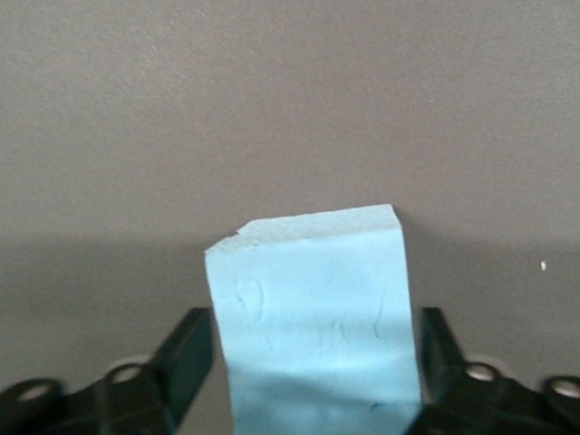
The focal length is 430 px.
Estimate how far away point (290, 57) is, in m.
0.17
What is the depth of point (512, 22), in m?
0.17
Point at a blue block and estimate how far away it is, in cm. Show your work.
Position in the image: (311, 289)
Edges: (222, 343), (410, 319)
Size in pixels = √((410 − 222)² + (343 − 319)²) = 190 px
True size ≈ 5.9 cm
Distance from the camera = focal length × true size / size in pixels = 430 × 5.9 / 190 = 13.4 cm
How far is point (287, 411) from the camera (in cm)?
13.5
